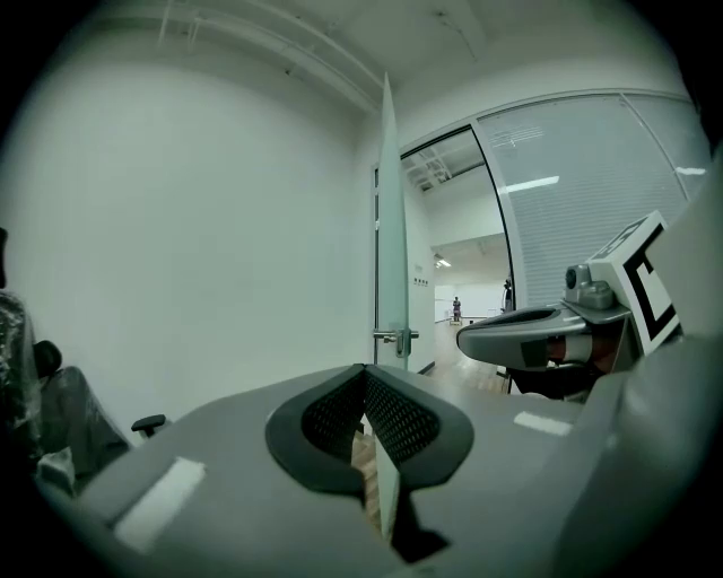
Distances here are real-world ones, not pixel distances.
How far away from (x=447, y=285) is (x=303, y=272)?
10.473 feet

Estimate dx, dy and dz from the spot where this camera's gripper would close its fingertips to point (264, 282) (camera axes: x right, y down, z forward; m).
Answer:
(-0.560, -0.075, 0.780)

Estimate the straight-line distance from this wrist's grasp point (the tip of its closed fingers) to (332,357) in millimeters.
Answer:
1206

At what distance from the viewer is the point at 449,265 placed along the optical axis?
338.6 centimetres

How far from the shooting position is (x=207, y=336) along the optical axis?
64.6 centimetres

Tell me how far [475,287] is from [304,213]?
3.281 m

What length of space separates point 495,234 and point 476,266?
3.977 ft

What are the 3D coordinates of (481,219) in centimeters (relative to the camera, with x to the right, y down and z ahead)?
(168.3, -94.9, 202.7)

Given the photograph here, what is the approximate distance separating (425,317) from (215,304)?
2.406 meters

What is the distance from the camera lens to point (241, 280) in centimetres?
79.2

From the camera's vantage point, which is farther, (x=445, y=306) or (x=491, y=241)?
(x=445, y=306)

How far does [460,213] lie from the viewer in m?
2.258

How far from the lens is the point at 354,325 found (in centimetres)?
126.6

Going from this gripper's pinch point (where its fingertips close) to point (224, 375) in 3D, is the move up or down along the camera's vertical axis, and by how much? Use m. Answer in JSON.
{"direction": "down", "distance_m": 0.408}

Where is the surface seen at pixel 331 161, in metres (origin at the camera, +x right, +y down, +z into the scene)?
(-0.263, -1.069, 1.256)

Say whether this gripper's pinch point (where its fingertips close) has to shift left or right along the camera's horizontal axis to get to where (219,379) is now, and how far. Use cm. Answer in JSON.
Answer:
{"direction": "left", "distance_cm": 74.0}

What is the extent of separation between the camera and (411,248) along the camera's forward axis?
2168 millimetres

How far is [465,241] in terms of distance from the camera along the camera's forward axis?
87.51 inches

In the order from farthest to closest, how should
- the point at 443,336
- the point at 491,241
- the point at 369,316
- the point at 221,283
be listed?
the point at 443,336 → the point at 491,241 → the point at 369,316 → the point at 221,283

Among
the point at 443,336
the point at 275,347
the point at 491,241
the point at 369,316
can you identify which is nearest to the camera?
the point at 275,347

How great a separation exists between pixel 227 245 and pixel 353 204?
1.034m

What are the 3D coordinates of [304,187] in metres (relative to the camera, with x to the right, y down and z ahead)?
(-0.411, -0.704, 1.080)

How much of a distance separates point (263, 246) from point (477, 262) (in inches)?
138.78

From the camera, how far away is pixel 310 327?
108.7 centimetres

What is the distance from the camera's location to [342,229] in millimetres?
1328

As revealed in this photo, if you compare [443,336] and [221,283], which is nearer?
[221,283]

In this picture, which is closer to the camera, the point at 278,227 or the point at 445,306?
the point at 278,227
